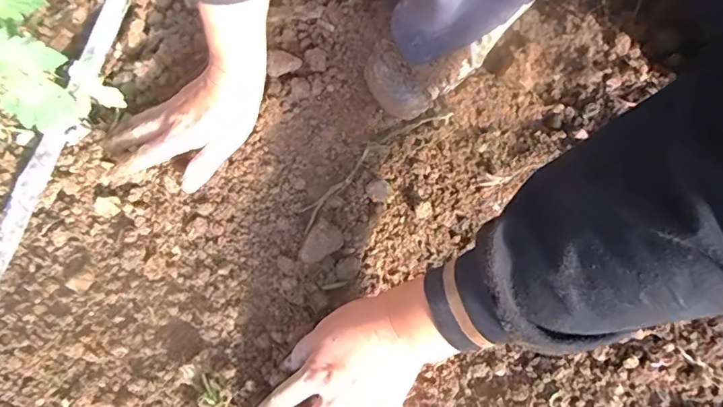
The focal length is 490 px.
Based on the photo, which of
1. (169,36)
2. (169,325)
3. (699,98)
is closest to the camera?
(699,98)

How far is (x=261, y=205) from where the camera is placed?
0.472m

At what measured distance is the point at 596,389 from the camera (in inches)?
16.63

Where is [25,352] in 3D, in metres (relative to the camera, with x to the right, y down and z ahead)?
(-0.295, 0.130, 0.427)

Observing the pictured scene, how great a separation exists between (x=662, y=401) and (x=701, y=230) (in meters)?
0.281

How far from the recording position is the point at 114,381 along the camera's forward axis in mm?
432

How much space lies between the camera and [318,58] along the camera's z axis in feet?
1.598

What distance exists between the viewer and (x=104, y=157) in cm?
46.6

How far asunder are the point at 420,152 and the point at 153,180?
0.256 m

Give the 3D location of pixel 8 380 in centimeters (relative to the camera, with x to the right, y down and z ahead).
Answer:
(-30.7, 15.4, 42.3)

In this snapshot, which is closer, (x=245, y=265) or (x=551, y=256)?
(x=551, y=256)

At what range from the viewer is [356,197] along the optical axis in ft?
1.492

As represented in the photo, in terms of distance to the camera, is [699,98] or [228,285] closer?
[699,98]

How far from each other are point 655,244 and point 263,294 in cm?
32.3

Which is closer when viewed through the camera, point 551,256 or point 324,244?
point 551,256

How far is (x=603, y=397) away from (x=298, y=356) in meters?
0.265

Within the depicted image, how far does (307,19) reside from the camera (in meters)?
0.498

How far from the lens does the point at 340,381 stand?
0.372 metres

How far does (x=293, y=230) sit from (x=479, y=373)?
21.2cm

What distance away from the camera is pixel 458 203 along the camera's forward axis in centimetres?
46.0

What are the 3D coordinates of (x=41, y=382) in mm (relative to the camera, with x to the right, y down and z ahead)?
(-279, 156, 425)

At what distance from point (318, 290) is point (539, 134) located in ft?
0.873

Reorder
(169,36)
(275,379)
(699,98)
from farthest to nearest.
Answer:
1. (169,36)
2. (275,379)
3. (699,98)
